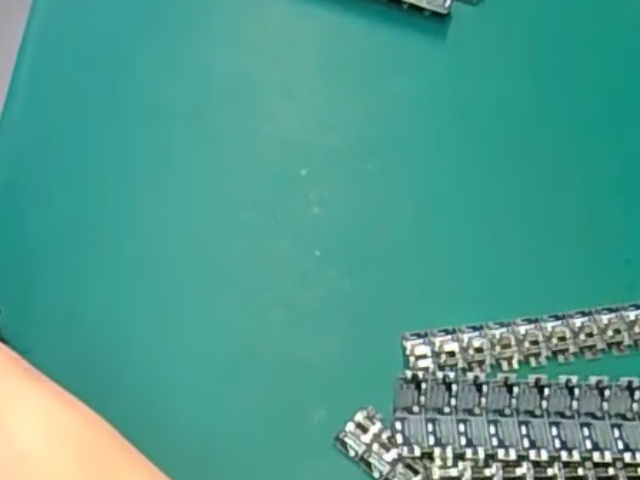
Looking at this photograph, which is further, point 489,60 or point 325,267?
point 489,60

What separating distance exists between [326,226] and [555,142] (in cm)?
11.4

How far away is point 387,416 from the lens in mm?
287

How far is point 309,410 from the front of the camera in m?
0.290

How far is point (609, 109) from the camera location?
37.4 cm

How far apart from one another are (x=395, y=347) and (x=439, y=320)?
0.072 ft

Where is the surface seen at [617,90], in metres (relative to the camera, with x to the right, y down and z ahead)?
(0.138, -0.069, 0.379)

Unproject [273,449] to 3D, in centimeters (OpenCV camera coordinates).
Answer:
(-1.6, 7.4, 28.2)

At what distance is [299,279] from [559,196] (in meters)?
0.119

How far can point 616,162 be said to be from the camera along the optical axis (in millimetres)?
361

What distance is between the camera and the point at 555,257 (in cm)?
32.9

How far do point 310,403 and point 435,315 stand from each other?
0.199 feet

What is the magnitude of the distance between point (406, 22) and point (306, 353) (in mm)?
182

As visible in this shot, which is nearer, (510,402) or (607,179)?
(510,402)

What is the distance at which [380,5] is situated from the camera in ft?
1.306

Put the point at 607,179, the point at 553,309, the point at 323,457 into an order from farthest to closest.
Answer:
the point at 607,179, the point at 553,309, the point at 323,457

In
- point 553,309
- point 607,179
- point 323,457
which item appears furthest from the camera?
point 607,179

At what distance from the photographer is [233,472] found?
277 millimetres

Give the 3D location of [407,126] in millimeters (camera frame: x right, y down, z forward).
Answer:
(39, -51, 364)

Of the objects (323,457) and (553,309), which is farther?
(553,309)

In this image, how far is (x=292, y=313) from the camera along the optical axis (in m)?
0.312

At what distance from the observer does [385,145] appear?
35.8 cm

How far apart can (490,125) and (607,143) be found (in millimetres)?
53
